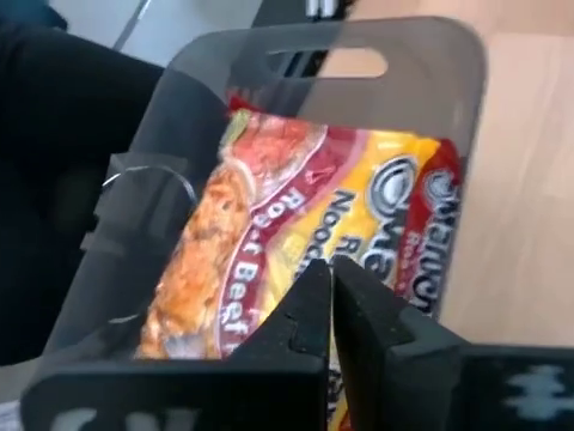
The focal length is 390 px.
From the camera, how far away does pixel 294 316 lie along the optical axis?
0.07 meters

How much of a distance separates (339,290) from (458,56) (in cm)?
19.1

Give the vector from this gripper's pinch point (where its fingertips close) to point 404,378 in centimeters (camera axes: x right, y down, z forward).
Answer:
(0.4, 0.2, -6.1)

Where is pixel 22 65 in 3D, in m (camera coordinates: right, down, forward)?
(-0.389, -0.221, 0.566)

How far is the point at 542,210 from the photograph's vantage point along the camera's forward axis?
17.8 centimetres

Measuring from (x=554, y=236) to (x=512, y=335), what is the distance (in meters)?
0.05

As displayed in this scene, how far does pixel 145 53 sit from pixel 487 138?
2.18 meters

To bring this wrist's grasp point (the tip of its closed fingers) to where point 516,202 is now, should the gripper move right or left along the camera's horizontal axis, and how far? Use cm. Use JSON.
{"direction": "right", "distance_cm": 9.8}

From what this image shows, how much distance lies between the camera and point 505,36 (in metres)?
0.22

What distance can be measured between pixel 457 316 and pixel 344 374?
0.11m

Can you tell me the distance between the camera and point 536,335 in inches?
6.35

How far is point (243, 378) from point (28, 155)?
2.215ft

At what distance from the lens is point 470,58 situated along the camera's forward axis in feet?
0.71

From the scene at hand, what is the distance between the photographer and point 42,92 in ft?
1.89

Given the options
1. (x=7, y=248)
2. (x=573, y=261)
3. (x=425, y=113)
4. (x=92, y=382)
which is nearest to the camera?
(x=92, y=382)

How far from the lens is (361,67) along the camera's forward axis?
249mm

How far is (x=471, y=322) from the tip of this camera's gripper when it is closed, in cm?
10.0

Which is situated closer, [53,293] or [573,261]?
[573,261]

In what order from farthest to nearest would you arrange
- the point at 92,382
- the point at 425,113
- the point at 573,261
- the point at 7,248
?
the point at 7,248, the point at 425,113, the point at 573,261, the point at 92,382

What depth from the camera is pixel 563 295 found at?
0.16m

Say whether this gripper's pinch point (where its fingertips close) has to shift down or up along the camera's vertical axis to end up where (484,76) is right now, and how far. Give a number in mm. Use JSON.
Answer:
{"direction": "up", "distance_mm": 95}

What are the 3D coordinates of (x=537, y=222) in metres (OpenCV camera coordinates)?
(0.116, 0.003, 0.177)

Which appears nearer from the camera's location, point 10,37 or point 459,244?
point 459,244

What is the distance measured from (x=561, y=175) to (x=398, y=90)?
9.6 centimetres

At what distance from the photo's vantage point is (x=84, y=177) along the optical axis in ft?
2.06

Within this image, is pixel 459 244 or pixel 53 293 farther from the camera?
pixel 53 293

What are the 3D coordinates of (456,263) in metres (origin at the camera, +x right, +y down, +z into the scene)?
(0.081, 0.023, 0.184)
